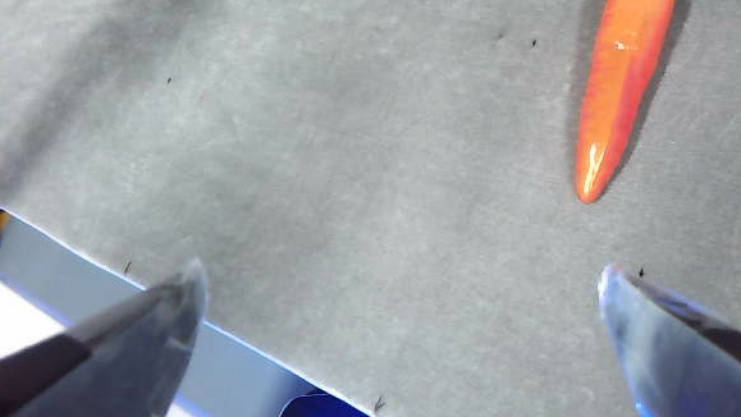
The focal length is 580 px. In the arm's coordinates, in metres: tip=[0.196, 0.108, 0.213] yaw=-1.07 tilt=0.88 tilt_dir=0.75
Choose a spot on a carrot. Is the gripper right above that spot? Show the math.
Carrot: pixel (637, 12)
Spot straight below the gripper: (512, 386)
Gap right in the image ≈ 0.092 m
Gap up in the image ≈ 0.196 m
Image right, in the arm's axes = (cos(yaw), sin(yaw)) = (cos(-1.07), sin(-1.07)) = (0.480, -0.877)
Image up, in the arm's axes = (-sin(yaw), cos(yaw)) = (0.877, 0.480)
Move = gap right * image right + gap up * image up = 0.092 * (0.480, -0.877) + 0.196 * (0.877, 0.480) = (0.216, 0.013) m
New position = tip + move = (0.196, 0.108) + (0.216, 0.013) = (0.412, 0.121) m
Distance to move = sqrt(0.216^2 + 0.013^2) = 0.216 m
Lined up (within 0.02 m)? 0.216 >= 0.02, so no
